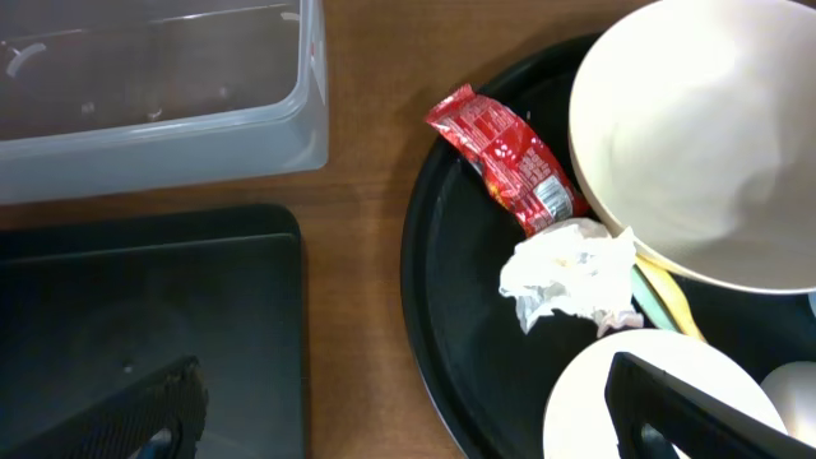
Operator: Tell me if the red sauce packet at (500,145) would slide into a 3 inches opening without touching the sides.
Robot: yes
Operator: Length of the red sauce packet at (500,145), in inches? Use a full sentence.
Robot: The true length of the red sauce packet at (500,145), not its pixel size, is 4.4 inches.
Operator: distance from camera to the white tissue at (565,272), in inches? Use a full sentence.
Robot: The camera is separated from the white tissue at (565,272) by 9.7 inches.
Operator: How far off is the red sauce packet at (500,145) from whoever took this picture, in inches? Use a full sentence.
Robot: The z-distance from the camera to the red sauce packet at (500,145) is 10.8 inches.
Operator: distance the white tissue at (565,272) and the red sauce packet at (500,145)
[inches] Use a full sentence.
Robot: From the white tissue at (565,272) to the red sauce packet at (500,145) it is 3.6 inches.
